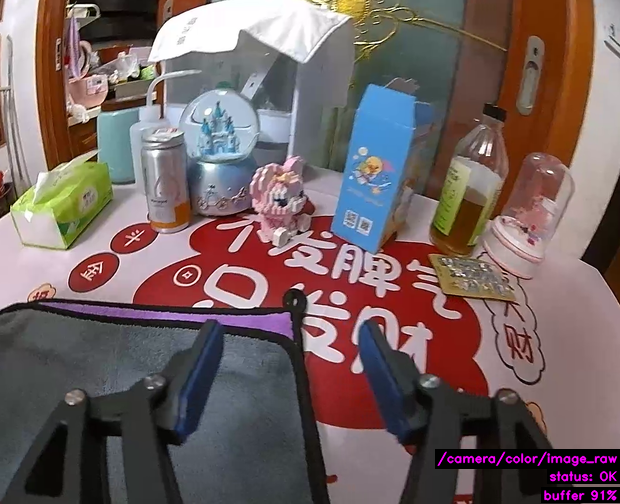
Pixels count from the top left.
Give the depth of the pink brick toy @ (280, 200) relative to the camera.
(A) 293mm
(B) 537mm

(A)

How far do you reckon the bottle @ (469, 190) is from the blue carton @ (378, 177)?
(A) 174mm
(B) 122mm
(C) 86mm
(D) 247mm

(B)

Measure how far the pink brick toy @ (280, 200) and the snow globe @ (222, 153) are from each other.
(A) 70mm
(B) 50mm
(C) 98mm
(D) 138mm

(C)

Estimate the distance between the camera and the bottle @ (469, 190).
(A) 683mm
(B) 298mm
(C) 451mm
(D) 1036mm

(B)

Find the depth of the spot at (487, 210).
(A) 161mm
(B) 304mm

(B)

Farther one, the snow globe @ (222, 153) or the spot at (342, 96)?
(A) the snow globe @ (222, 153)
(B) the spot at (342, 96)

(B)

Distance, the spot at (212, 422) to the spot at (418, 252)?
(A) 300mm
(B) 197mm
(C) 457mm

(A)

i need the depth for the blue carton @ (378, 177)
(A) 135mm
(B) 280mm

(B)

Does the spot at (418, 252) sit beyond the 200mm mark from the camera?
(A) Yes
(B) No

(A)

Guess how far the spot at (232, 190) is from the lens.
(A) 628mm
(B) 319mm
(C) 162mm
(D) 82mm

(B)

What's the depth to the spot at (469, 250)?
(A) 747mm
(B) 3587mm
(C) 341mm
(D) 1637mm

(C)

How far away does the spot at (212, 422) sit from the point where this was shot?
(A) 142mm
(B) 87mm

(A)

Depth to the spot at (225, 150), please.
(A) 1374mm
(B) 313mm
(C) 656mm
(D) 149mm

(B)

